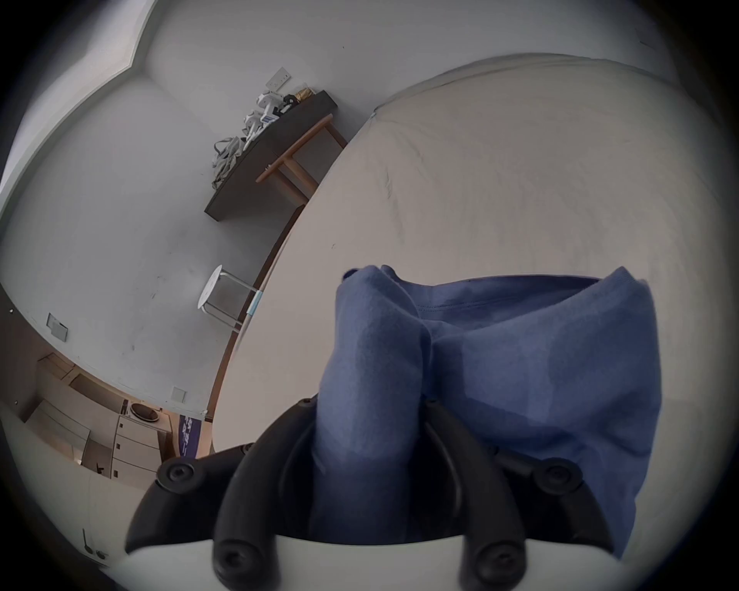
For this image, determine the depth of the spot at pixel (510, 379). 3.6 inches
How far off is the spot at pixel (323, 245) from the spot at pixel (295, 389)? 8.4 inches
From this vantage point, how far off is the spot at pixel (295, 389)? 8.5 inches
